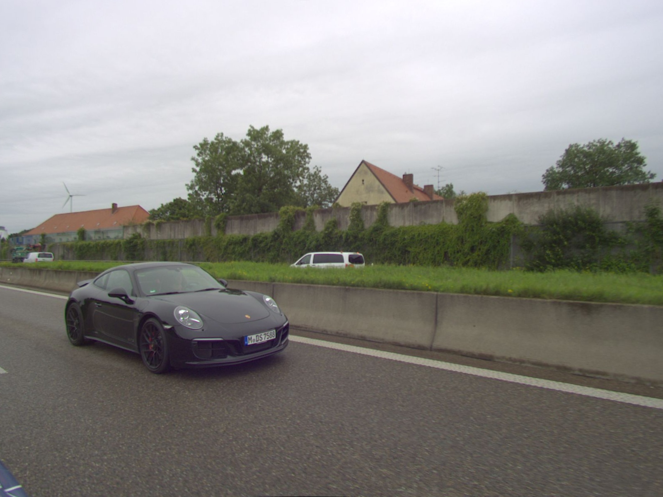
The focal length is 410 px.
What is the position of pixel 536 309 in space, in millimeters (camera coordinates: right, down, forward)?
(2581, 748, 5402)

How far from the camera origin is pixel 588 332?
16.6ft

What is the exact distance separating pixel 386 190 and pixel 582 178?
3924cm

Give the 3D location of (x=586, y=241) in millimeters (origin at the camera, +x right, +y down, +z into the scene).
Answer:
(16097, -456, 27215)

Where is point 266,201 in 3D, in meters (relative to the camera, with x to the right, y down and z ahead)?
(-7.53, -5.24, 46.92)

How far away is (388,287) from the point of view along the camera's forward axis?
6.91 meters

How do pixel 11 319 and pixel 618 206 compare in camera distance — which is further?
pixel 618 206

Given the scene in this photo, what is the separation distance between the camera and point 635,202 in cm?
2632

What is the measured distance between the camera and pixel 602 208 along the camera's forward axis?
27.2 meters

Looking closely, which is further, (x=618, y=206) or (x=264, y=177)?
(x=264, y=177)

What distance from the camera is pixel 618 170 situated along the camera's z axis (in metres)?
65.6

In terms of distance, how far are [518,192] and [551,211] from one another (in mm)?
2559

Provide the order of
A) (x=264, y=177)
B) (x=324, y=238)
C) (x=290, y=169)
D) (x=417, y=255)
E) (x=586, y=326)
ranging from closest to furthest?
(x=586, y=326), (x=417, y=255), (x=324, y=238), (x=290, y=169), (x=264, y=177)

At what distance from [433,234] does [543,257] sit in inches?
297

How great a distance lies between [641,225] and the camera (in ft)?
83.4

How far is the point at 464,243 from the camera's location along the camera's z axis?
31.2m

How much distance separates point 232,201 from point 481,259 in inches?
1154

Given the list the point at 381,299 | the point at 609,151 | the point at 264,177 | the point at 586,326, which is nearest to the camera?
the point at 586,326

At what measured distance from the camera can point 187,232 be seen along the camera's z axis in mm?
50162

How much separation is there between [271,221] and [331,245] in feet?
27.4

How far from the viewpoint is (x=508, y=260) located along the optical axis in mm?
29791

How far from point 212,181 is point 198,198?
18.1ft

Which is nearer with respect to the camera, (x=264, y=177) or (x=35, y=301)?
(x=35, y=301)
